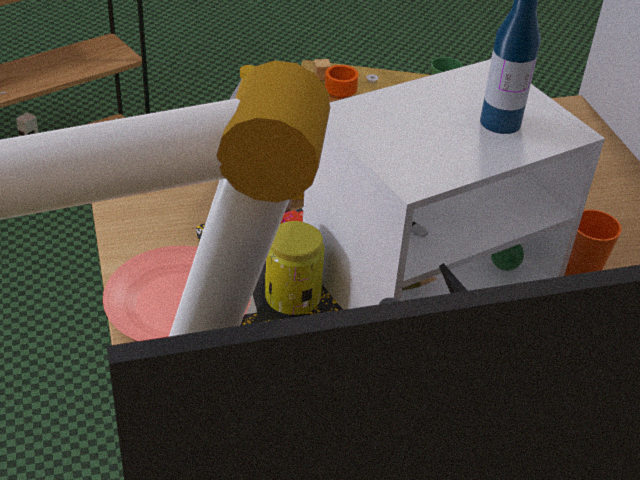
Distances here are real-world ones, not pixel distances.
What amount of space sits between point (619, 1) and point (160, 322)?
3.557 feet

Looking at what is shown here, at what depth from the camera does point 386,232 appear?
50.65 inches

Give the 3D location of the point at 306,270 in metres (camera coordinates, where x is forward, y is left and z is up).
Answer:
(1.404, 0.020, -0.045)

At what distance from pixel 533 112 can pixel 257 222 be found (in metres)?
0.622

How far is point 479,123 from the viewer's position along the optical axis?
4.503ft

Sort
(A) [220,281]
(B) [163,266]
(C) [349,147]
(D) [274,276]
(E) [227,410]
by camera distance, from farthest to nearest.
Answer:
(B) [163,266]
(D) [274,276]
(C) [349,147]
(A) [220,281]
(E) [227,410]

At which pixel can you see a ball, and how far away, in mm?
(508, 258), 1517 mm

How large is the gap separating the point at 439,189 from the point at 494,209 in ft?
0.754

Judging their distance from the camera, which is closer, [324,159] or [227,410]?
[227,410]

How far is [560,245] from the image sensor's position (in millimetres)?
1496

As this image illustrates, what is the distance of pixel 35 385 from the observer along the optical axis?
7.849ft

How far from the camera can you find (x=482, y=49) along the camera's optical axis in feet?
12.618

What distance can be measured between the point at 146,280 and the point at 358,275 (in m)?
0.344

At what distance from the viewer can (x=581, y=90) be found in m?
2.017

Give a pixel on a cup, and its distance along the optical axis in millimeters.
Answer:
(590, 248), 1487 millimeters

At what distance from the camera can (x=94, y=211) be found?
1.635 metres

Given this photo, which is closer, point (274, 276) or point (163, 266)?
point (274, 276)

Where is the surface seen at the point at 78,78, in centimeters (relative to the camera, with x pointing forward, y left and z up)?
(289.4, 73.4, 49.1)

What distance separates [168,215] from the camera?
5.373 feet
